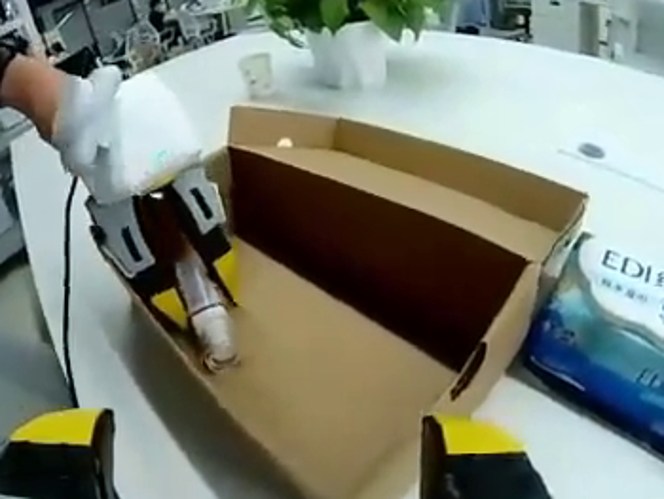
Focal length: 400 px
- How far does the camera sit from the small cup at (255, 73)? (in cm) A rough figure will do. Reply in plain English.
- The small cup at (255, 73) sits 74 cm from the camera.
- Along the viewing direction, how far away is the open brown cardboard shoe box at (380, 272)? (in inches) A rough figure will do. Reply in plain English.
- The open brown cardboard shoe box at (380, 272) lies at roughly 12 in from the camera.
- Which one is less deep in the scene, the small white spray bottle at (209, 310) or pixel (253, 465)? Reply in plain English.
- The nearer to the camera, of the small white spray bottle at (209, 310) and pixel (253, 465), is pixel (253, 465).
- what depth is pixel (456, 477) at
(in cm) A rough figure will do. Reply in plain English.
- Measured from the camera, pixel (456, 477) is 7 cm away.
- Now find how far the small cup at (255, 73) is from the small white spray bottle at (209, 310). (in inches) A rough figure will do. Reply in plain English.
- From the small white spray bottle at (209, 310) to the small cup at (255, 73) it is 24 in.
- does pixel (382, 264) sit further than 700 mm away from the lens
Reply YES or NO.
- NO.
